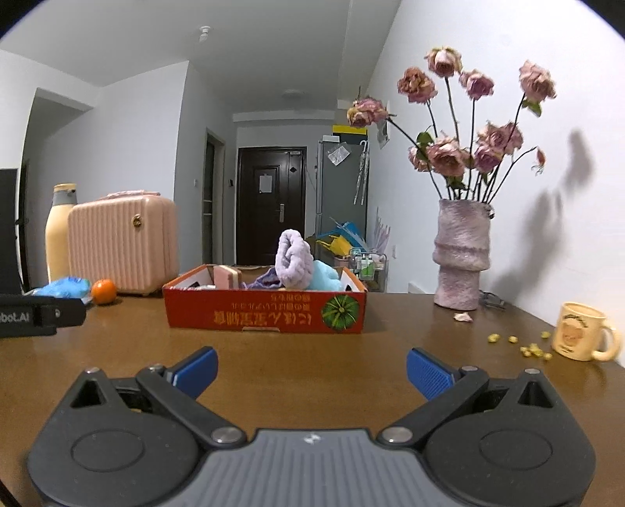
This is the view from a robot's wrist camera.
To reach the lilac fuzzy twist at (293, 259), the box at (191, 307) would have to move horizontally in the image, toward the right.
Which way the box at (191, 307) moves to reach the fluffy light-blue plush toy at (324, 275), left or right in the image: right.
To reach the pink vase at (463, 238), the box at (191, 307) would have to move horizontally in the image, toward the right.
